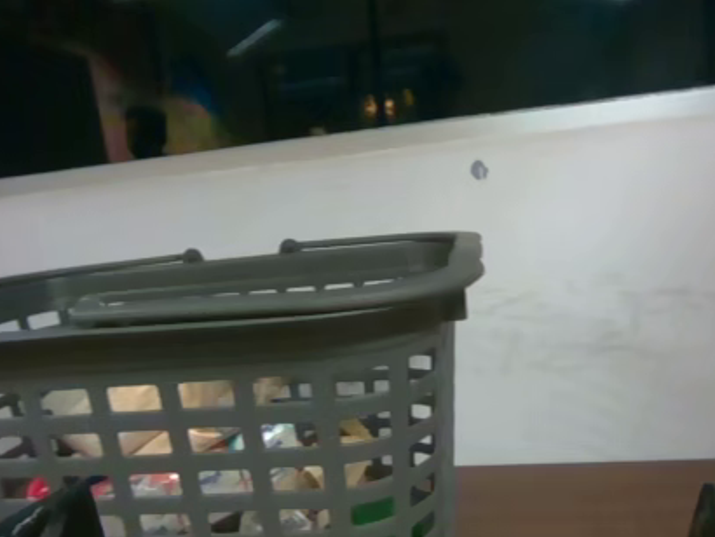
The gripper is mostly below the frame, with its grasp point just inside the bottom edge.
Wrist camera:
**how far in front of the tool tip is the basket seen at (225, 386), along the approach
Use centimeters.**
The basket seen at (225, 386): 15.2 cm.

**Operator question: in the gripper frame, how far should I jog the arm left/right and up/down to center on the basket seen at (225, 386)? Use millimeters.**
Move the gripper 83 mm left and 73 mm down.

